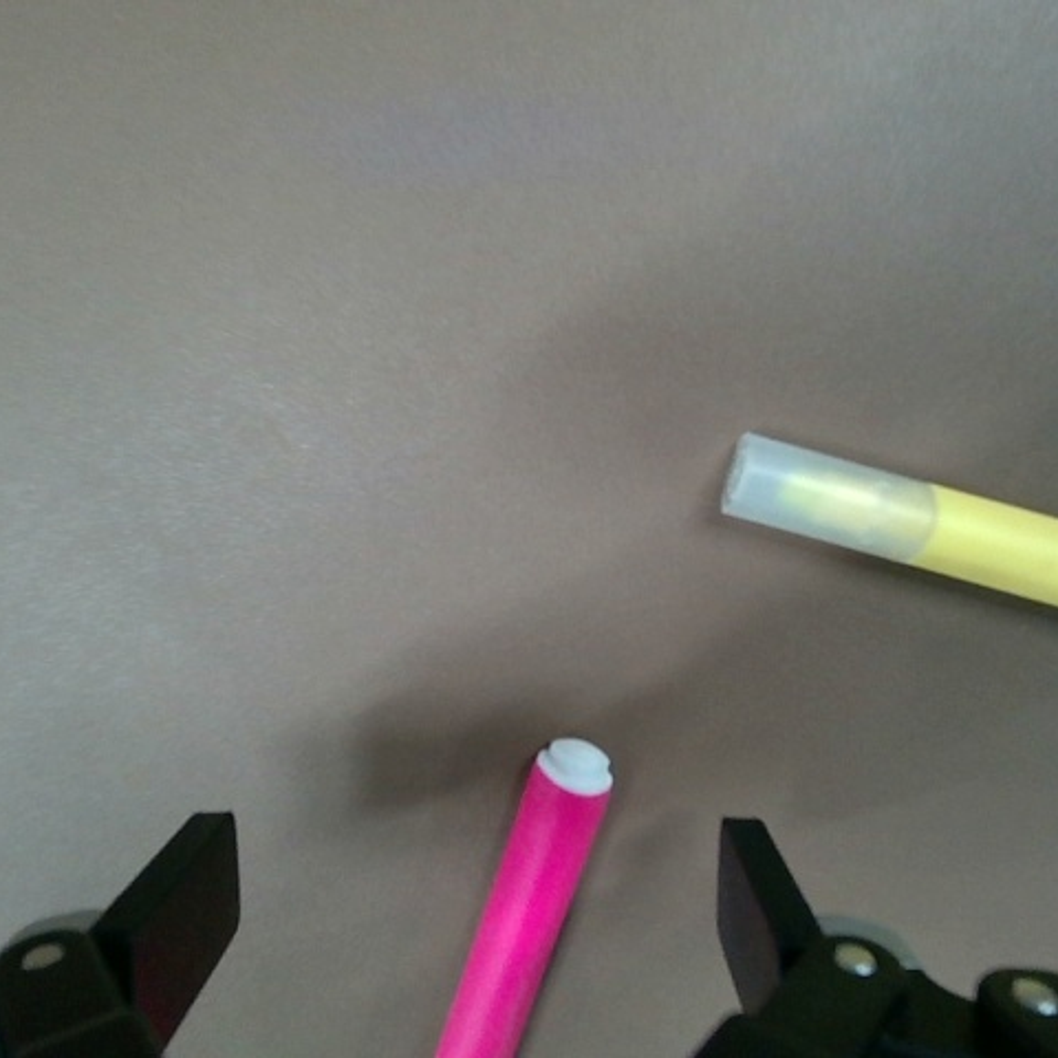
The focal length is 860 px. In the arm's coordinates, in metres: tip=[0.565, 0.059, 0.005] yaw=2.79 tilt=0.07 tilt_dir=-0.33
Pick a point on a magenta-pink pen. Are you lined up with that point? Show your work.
Magenta-pink pen: pixel (532, 902)
Going straight down, the gripper lands at: (496, 808)
Gap right in the picture ≈ 0.009 m
Gap up in the picture ≈ -0.015 m
Picture right, in the arm's axes = (cos(yaw), sin(yaw)) = (cos(2.79), sin(2.79)) = (-0.939, 0.344)
Picture up, in the arm's axes = (-sin(yaw), cos(yaw)) = (-0.344, -0.939)
Move = gap right × picture right + gap up × picture up = 0.009 × (-0.939, 0.344) + (-0.015) × (-0.344, -0.939) = (-0.003, 0.017) m
Target = tip + move = (0.565, 0.059) + (-0.003, 0.017) = (0.562, 0.076) m
Distance to move = √((-0.003)² + 0.017²) = 0.017 m
Lined up (within 0.02 m)? 0.017 < 0.02, so yes
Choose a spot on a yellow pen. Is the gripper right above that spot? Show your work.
Yellow pen: pixel (981, 545)
Going straight down, the gripper lands at: (496, 808)
Gap right in the picture ≈ 0.092 m
Gap up in the picture ≈ 0.056 m
Picture right, in the arm's axes = (cos(yaw), sin(yaw)) = (cos(2.79), sin(2.79)) = (-0.939, 0.344)
Picture up, in the arm's axes = (-sin(yaw), cos(yaw)) = (-0.344, -0.939)
Move = gap right × picture right + gap up × picture up = 0.092 × (-0.939, 0.344) + 0.056 × (-0.344, -0.939) = (-0.106, -0.021) m
Target = tip + move = (0.565, 0.059) + (-0.106, -0.021) = (0.459, 0.038) m
Distance to move = √((-0.106)² + (-0.021)²) = 0.108 m
Lined up (within 0.02 m)? 0.108 ≥ 0.02, so no
